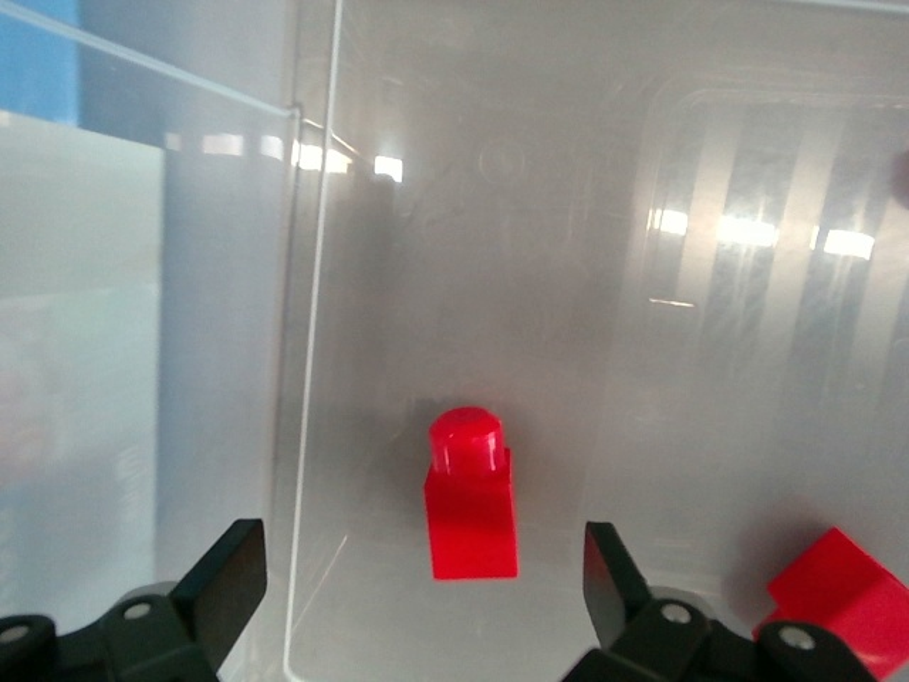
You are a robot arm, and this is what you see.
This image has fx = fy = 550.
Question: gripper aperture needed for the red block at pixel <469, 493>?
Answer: The width of the red block at pixel <469, 493> is 3.1 centimetres.

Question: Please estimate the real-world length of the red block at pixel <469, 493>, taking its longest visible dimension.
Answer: The span of the red block at pixel <469, 493> along its longest direction is 6.0 centimetres.

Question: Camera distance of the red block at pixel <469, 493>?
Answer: The scene depth at the red block at pixel <469, 493> is 19.3 centimetres.

